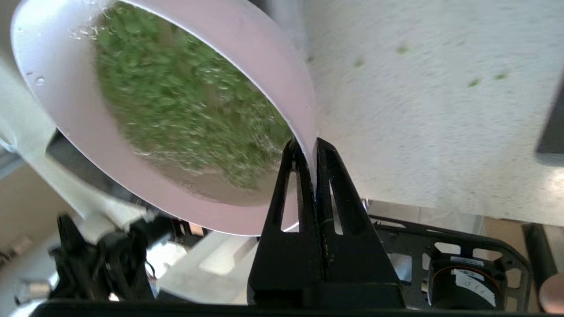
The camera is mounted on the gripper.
Point column 145, row 278 sits 26.1 inches from the camera.
Seen from the camera, point column 458, row 289 lies at a depth of 15.1 inches.
Relative to the camera, point column 488, row 281 sits at a depth of 15.3 inches.
Looking through the camera, point column 400, row 245 is about 18.4 inches away.
From the viewpoint of this photo, point column 109, row 252 is 23.1 inches away.
